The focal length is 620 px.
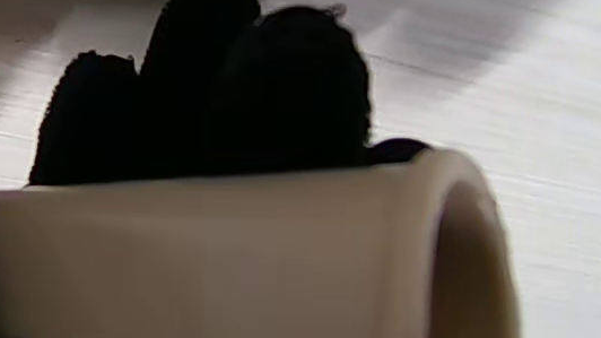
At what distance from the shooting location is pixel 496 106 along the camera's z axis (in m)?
0.146

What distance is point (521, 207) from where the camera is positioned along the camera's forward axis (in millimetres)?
207

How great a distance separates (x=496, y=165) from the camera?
17.7 cm

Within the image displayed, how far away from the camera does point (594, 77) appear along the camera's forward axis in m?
0.133

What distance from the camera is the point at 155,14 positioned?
0.371ft

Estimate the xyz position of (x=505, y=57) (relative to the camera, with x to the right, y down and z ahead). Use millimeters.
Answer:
(39, -22, 127)

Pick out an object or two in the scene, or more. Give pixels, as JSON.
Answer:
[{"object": "dustpan handle", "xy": [205, 278]}]

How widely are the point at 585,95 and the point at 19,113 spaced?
0.440 ft

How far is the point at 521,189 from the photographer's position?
0.631 feet

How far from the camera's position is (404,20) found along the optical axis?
0.379ft

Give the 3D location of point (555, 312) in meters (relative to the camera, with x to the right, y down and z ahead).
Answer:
(0.126, 0.071, 0.353)

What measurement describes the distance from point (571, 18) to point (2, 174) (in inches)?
6.67

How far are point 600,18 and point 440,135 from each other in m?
0.051

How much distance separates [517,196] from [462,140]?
0.045 metres

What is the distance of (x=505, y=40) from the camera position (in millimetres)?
121
